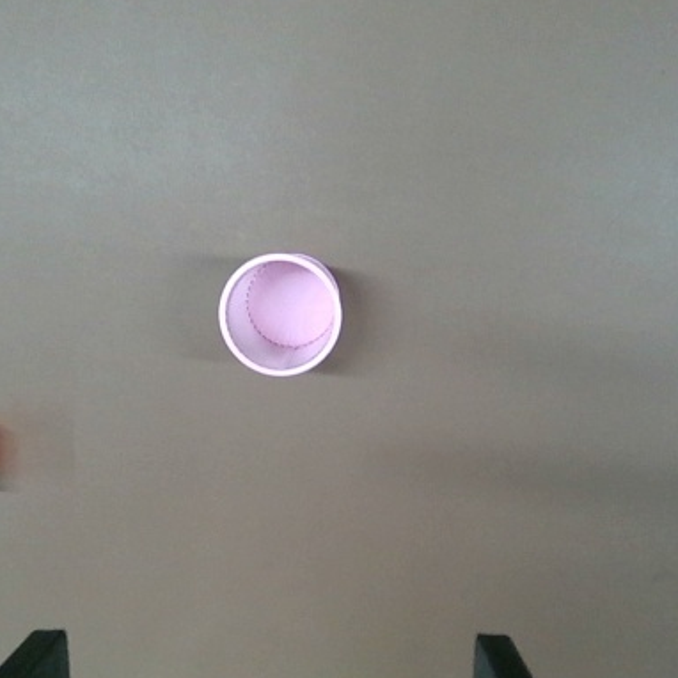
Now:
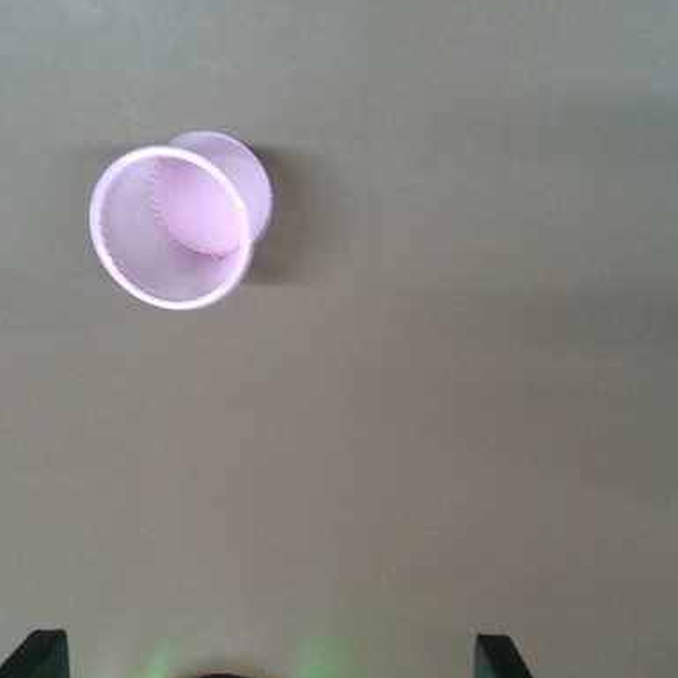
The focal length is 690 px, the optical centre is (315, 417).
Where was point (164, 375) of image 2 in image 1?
[228, 443]
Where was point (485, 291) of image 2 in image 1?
[498, 394]
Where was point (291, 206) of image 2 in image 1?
[355, 316]
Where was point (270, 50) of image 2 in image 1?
[354, 203]
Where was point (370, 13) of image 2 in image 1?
[429, 186]
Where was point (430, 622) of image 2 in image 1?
out of view
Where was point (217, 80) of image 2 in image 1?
[311, 219]
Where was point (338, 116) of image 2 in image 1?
[398, 253]
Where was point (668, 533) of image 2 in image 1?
[638, 614]
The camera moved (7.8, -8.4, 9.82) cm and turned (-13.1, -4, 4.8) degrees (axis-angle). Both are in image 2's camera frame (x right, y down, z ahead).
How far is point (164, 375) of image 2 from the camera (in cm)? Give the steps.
In image 1: (228, 443)
Lens distortion: small
Without the rotation = (228, 443) rotated by (13.1, 4, -4.8) degrees = (272, 289)
Parallax in x = 272 - 164 = 108 px
Pixels from centre = 272 - 315 = -43 px
Depth = (focal length * move right - pixels from centre * move ahead) / parallax = (690 * 7.8 - (-43) * 9.82) / 108 = (5382 - (-422.26)) / 108 = 5804.26 / 108 = 53.7 cm
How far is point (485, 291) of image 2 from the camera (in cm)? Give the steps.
In image 1: (498, 394)
Lens distortion: small
Without the rotation = (498, 394) rotated by (13.1, 4, -4.8) degrees = (549, 211)
Parallax in y = 211 - 291 = -80 px
Pixels from centre = 211 - 417 = -206 px
Depth = (focal length * move down - pixels from centre * move ahead) / parallax = (690 * (-8.4) - (-206) * 9.82) / (-80) = (-5796 - (-2022.92)) / (-80) = -3773.08 / (-80) = 47.2 cm
